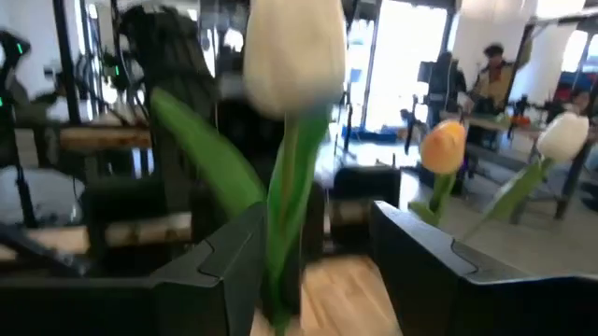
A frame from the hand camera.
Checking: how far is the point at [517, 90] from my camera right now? Looks like 351.7cm.
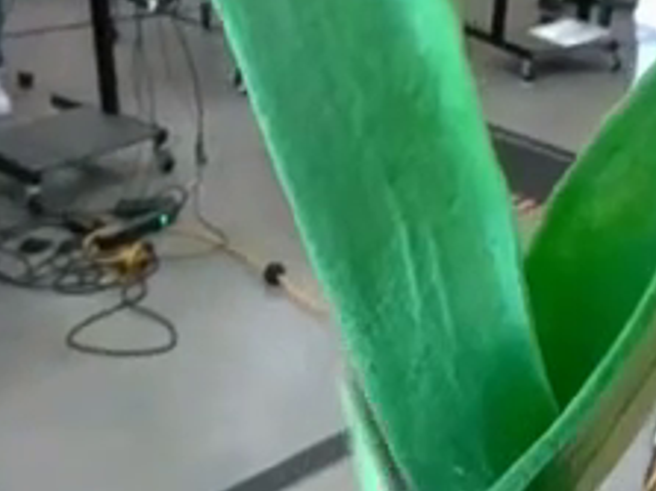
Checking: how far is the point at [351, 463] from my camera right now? Looks like 191.8cm.
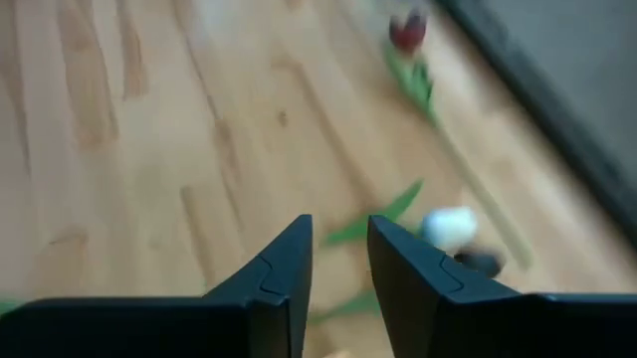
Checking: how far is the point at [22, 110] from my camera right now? Looks like 34.6cm.
